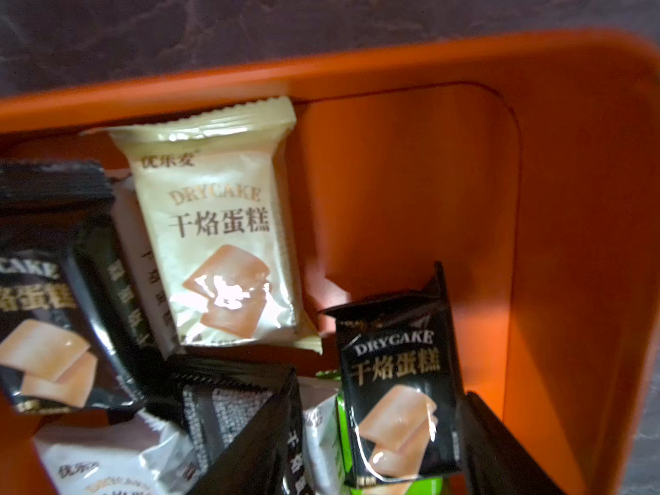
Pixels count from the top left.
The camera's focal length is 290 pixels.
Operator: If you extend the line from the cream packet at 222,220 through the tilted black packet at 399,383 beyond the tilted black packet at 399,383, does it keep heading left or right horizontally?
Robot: right
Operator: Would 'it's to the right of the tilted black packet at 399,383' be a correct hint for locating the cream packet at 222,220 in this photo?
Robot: no
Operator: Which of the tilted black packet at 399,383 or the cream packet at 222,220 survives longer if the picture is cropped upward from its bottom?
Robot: the cream packet
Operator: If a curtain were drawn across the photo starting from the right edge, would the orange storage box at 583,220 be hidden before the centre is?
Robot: yes
